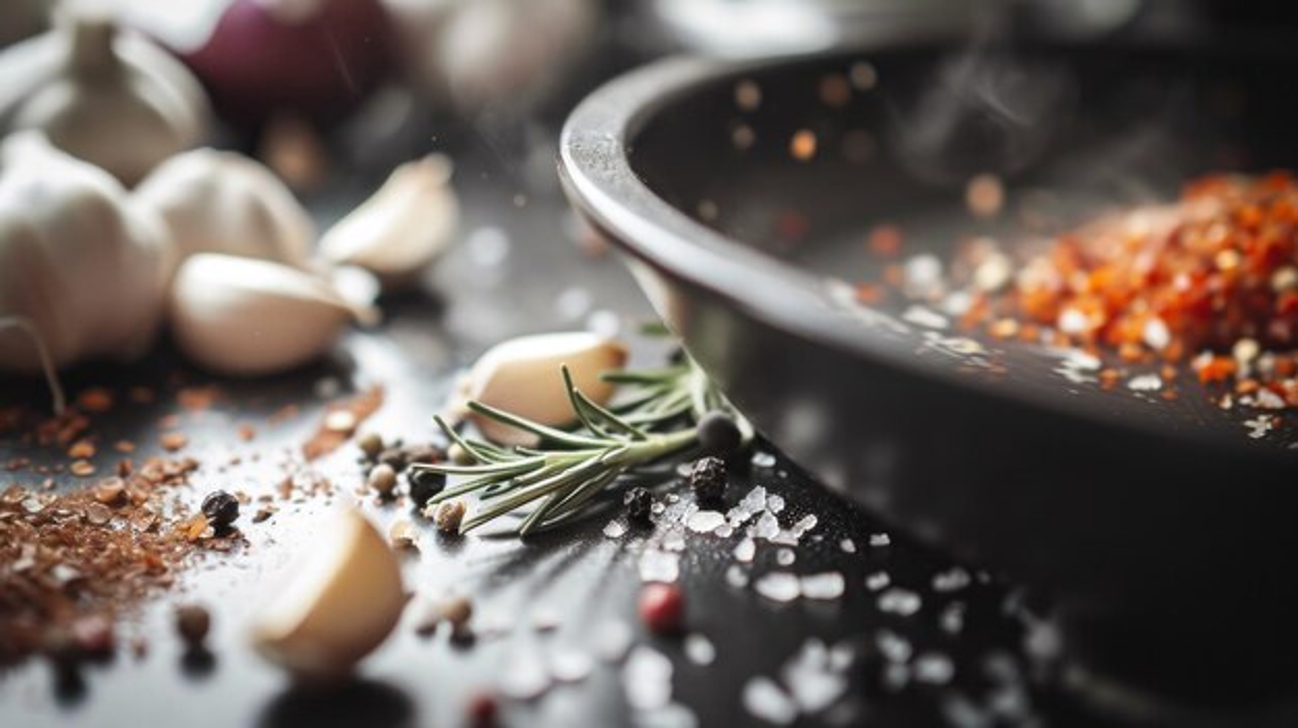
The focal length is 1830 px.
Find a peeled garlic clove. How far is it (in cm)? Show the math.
Position in the image: (254, 314)
Opposite edges: (171, 305), (368, 322)
Span in pixels = √((368 − 171)² + (322 − 305)²) = 198 px
Actual span ≈ 3.2 cm
Distance = focal length × actual span / span in pixels = 1830 × 3.2 / 198 = 29.6 cm
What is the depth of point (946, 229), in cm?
35.1
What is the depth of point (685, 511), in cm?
26.2
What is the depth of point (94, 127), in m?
0.327
